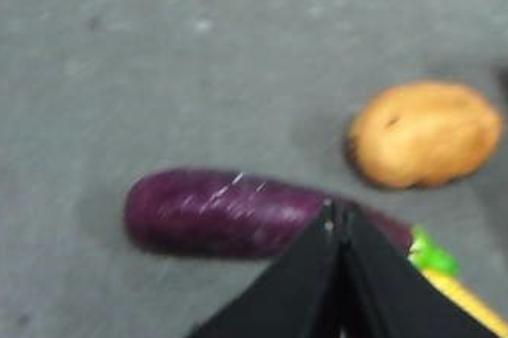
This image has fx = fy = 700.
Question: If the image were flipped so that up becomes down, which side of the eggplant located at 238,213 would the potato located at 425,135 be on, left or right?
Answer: Right.

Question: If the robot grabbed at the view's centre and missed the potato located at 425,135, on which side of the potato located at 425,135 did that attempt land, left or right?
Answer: Left.

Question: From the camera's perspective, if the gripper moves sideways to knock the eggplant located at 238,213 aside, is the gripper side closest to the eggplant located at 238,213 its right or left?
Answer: Left.

